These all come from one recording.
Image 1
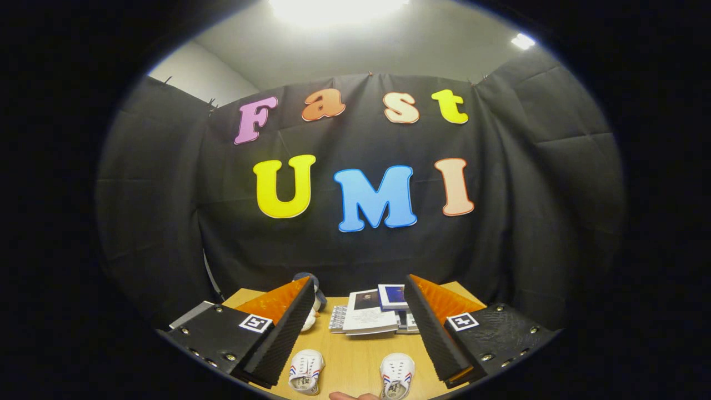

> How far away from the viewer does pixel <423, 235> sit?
The scene depth at pixel <423, 235> is 0.800 m.
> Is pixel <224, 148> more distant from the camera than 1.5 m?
no
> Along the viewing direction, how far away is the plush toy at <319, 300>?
The plush toy at <319, 300> lies at roughly 0.628 m from the camera.
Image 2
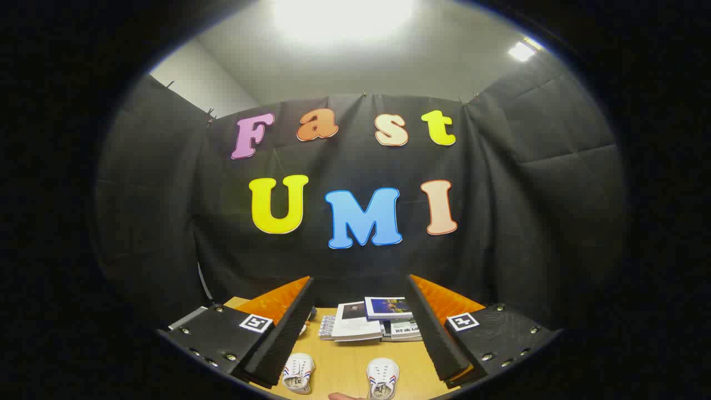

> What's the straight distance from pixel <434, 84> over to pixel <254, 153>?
distance from pixel <434, 84> to pixel <254, 153> is roughly 2.470 m
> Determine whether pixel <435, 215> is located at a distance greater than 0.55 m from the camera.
yes
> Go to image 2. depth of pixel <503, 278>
Seen from the camera, pixel <503, 278> lies at a depth of 0.647 m.
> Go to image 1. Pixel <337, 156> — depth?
The distance from the camera to pixel <337, 156> comes out to 0.817 m.
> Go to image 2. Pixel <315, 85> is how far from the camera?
The scene depth at pixel <315, 85> is 1.976 m.
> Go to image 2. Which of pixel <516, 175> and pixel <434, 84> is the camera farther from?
Looking at pixel <516, 175> and pixel <434, 84>, the one further back is pixel <434, 84>.
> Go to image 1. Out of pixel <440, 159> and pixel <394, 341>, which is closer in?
Of pixel <394, 341> and pixel <440, 159>, the one nearer the lens is pixel <394, 341>.
